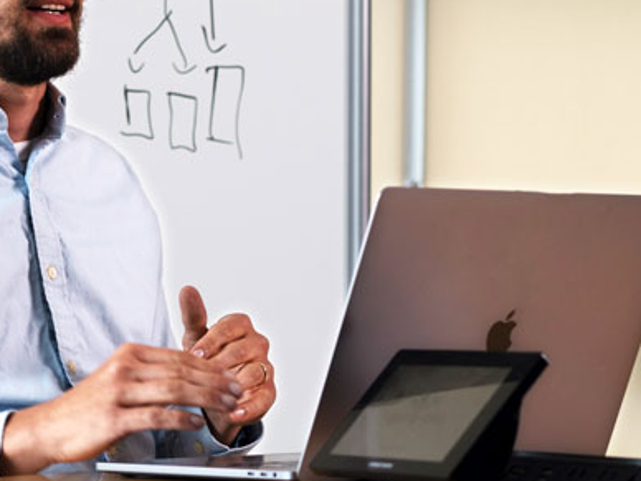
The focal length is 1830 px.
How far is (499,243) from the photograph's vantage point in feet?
4.13

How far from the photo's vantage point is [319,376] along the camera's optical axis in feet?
9.46

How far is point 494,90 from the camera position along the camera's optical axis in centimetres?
346

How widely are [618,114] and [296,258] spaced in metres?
0.97

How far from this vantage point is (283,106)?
2880 millimetres

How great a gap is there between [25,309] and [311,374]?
1160 millimetres

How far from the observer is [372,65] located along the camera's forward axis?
128 inches

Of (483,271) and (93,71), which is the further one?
(93,71)

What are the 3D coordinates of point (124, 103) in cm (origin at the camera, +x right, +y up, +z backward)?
(-30, 21, -280)

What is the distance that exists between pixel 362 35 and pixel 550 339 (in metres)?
1.72

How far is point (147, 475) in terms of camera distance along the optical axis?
1.31m

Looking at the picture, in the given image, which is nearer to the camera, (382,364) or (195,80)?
(382,364)

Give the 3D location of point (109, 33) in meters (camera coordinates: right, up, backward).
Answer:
(-0.32, 0.31, -2.80)

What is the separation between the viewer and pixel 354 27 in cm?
294

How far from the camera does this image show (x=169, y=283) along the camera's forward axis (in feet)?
9.25

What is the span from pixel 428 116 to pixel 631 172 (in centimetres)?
45

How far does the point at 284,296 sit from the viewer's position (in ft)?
9.40

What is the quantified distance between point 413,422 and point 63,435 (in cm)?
28

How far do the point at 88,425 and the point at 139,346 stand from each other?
0.07 meters

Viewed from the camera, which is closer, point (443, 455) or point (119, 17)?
point (443, 455)

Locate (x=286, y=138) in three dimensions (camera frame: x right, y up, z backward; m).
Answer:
(-0.05, 0.16, -2.88)
